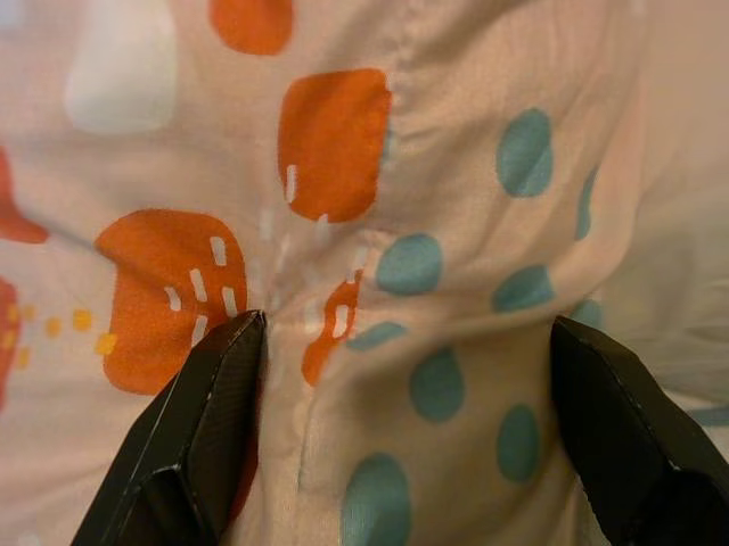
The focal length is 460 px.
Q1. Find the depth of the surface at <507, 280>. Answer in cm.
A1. about 8 cm

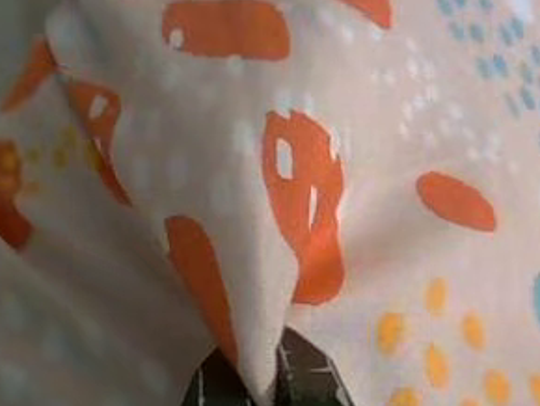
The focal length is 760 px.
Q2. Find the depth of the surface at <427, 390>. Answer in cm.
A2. about 13 cm

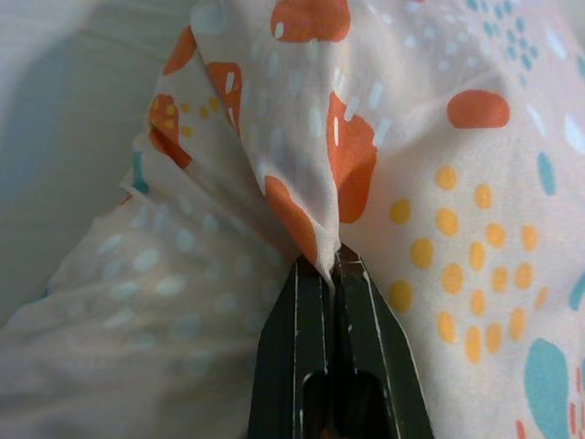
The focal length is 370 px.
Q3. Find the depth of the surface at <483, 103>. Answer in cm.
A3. about 11 cm

